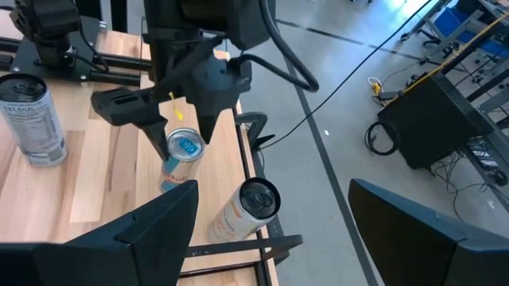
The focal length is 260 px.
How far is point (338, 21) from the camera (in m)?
3.40
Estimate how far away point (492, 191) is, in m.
2.31
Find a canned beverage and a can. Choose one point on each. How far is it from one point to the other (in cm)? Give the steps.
Canned beverage: pixel (186, 146), depth ≈ 34.1 cm
Can: pixel (27, 106), depth ≈ 32.4 cm
Difference in the image plane ≈ 20.5 cm
Depth difference = 34.1 − 32.4 = 1.7 cm
Total distance = √(difference in the image plane² + depth difference²) = √(20.5² + 1.7²) = 20.6 cm
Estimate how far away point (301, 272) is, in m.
1.35
